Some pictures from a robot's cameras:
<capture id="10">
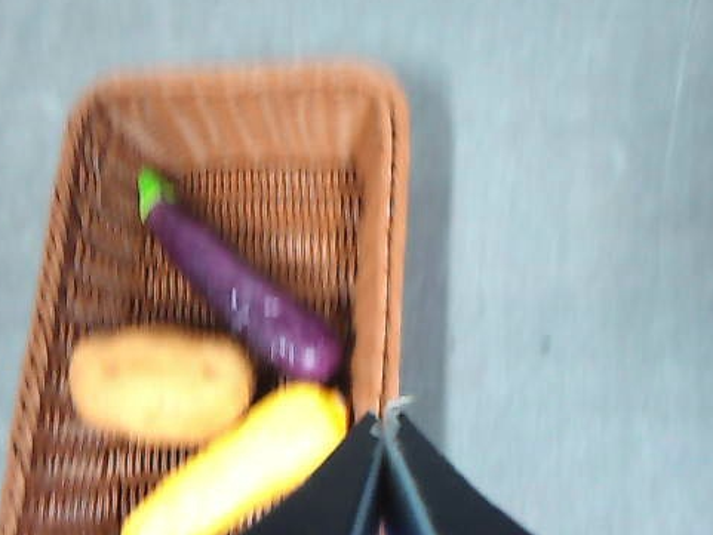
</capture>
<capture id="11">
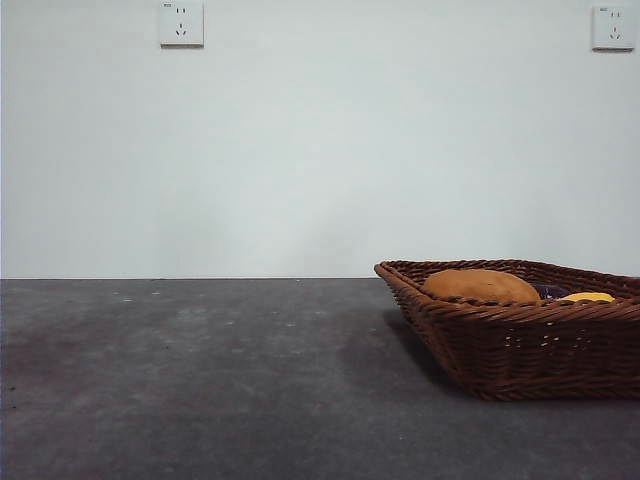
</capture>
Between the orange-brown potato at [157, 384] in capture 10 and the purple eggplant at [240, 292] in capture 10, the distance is 6.2 cm.
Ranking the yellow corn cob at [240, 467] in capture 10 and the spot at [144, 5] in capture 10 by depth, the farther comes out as the spot at [144, 5] in capture 10.
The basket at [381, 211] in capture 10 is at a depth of 34.9 cm.
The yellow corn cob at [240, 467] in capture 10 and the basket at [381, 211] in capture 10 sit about 14.7 cm from each other.
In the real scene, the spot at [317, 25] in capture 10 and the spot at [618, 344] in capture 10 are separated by 28.2 cm, point to point.
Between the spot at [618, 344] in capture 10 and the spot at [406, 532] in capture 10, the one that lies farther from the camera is the spot at [618, 344] in capture 10.
